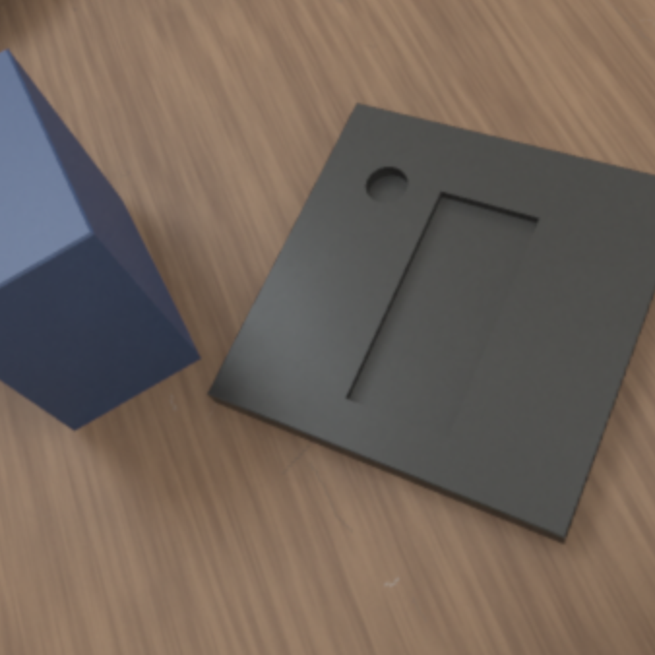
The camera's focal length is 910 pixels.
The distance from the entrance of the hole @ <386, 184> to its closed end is 0.006m.
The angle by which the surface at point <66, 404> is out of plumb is 0°.
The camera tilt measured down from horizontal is 63°.
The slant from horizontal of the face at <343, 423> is 0°.
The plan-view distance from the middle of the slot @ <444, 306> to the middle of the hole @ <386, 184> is 0.055m.
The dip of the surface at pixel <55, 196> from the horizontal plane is 0°.
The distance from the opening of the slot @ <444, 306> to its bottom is 0.004m.
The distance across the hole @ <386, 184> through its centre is 0.016m.
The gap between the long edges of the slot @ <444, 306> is 0.037m.
